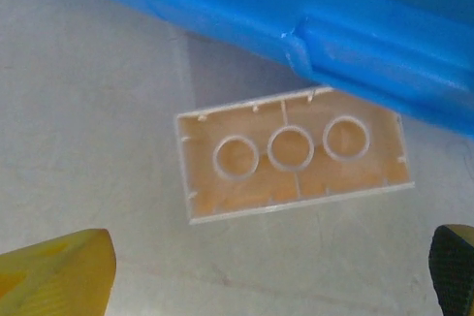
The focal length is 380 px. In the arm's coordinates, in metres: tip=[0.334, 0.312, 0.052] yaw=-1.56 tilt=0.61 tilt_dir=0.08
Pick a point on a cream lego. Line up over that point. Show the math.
Cream lego: at (296, 152)
Where the gripper would land: (278, 224)
Offset right in the image: about 0.006 m
Offset up in the image: about 0.024 m
Image right, in the arm's axes = (cos(yaw), sin(yaw)) = (cos(-1.56), sin(-1.56)) = (0.011, -1.000)
Image up, in the arm's axes = (-sin(yaw), cos(yaw)) = (1.000, 0.011)
Move = offset right * image right + offset up * image up = 0.006 * (0.011, -1.000) + 0.024 * (1.000, 0.011) = (0.024, -0.006) m
Goal = tip + move = (0.334, 0.312) + (0.024, -0.006) = (0.358, 0.306) m
Length of the move = sqrt(0.024^2 + (-0.006)^2) = 0.025 m
Lined up before moving (within 0.02 m)? 0.025 >= 0.02, so no
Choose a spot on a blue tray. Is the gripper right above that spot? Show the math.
Blue tray: at (397, 56)
Where the gripper would land: (278, 224)
Offset right in the image: about 0.027 m
Offset up in the image: about 0.042 m
Image right, in the arm's axes = (cos(yaw), sin(yaw)) = (cos(-1.56), sin(-1.56)) = (0.011, -1.000)
Image up, in the arm's axes = (-sin(yaw), cos(yaw)) = (1.000, 0.011)
Move = offset right * image right + offset up * image up = 0.027 * (0.011, -1.000) + 0.042 * (1.000, 0.011) = (0.042, -0.027) m
Goal = tip + move = (0.334, 0.312) + (0.042, -0.027) = (0.376, 0.285) m
Length of the move = sqrt(0.042^2 + (-0.027)^2) = 0.050 m
Lined up (within 0.02 m)? 0.050 >= 0.02, so no
